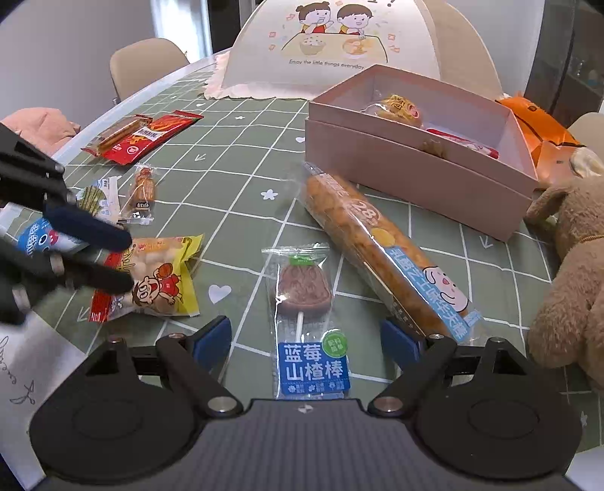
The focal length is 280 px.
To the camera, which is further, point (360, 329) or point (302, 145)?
point (302, 145)

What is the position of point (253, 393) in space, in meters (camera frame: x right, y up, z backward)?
(-0.027, -0.072, -0.132)

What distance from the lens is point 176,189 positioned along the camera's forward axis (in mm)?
238

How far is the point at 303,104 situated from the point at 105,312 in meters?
0.35

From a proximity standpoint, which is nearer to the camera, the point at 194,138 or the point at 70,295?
the point at 70,295

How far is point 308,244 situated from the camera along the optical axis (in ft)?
0.64

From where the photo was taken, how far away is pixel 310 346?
13.9 centimetres

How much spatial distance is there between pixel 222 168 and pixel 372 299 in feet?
0.61

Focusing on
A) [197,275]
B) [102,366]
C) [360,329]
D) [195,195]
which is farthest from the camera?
[195,195]

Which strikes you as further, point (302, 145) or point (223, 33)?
point (223, 33)

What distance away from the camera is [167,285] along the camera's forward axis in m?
0.15

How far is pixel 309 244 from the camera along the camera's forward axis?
19.5cm

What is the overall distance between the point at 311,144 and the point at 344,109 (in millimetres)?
47

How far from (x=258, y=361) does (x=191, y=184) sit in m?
0.18

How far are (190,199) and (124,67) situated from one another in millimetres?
967

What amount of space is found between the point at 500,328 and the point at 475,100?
286 millimetres

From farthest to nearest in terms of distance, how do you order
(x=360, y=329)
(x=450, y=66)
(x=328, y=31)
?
1. (x=450, y=66)
2. (x=328, y=31)
3. (x=360, y=329)

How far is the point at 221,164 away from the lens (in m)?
0.26

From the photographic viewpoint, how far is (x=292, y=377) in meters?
0.13

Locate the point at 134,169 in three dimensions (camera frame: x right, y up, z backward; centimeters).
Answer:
(-19.5, 9.8, -26.9)

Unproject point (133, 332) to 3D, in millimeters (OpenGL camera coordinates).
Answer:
(-109, -50, -150)

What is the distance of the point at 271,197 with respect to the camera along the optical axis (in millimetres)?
227

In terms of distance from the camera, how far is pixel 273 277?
0.585ft
